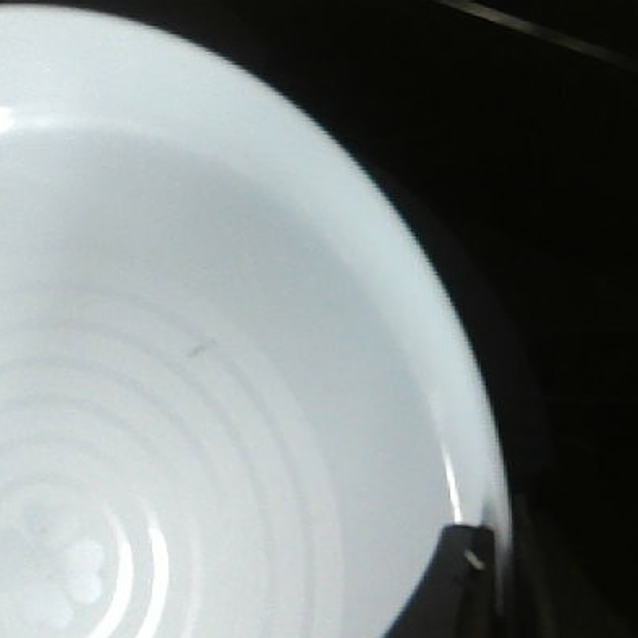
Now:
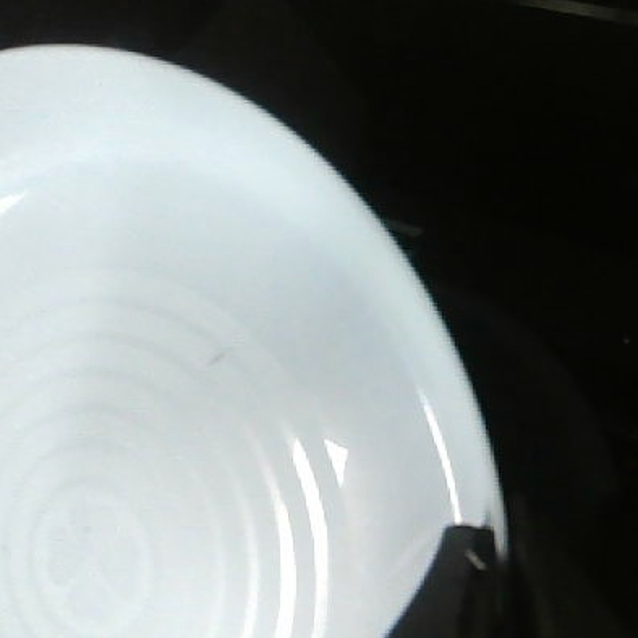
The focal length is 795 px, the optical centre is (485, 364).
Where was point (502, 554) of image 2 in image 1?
on the gripper
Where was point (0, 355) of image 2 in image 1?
out of view
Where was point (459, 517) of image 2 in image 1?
moved
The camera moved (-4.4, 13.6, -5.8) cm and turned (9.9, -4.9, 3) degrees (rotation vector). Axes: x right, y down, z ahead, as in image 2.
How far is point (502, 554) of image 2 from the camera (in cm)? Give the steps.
Same point in image 1: it moves with the camera, so can't triangulate
Estimated depth ≈ 10.3 cm
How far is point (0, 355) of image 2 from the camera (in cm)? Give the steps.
Same point in image 1: out of view, so can't triangulate
Estimated depth ≈ 14.7 cm
